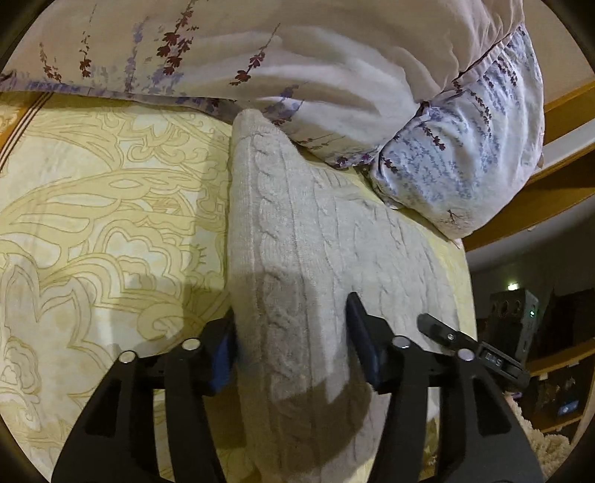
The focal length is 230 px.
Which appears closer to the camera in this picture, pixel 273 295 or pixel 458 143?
pixel 273 295

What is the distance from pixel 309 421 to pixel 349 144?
0.690 ft

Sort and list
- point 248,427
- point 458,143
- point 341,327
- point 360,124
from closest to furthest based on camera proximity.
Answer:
point 248,427 → point 341,327 → point 360,124 → point 458,143

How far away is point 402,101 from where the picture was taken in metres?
0.17

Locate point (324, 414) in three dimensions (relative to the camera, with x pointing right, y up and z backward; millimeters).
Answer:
(12, -76, -79)

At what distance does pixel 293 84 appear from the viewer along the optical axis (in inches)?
5.28

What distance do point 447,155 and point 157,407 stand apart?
1.133 ft

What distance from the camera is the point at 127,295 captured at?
0.294 feet

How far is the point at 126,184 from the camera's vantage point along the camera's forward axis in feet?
0.34

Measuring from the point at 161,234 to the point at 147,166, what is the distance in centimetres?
4.8

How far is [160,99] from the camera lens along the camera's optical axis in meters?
0.12

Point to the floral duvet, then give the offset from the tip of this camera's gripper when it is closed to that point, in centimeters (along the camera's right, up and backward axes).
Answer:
[335,67], offset (2.7, 15.9, 0.4)

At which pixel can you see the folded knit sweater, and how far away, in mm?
(316, 238), 118 mm

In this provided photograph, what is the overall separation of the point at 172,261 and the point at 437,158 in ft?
0.93

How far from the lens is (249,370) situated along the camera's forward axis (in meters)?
0.08

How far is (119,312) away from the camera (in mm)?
84

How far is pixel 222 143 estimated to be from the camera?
15.2 centimetres

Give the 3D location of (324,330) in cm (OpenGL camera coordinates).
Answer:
(1.2, -3.9, -9.5)

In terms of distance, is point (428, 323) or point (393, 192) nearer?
point (428, 323)

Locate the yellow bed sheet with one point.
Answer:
(93, 208)
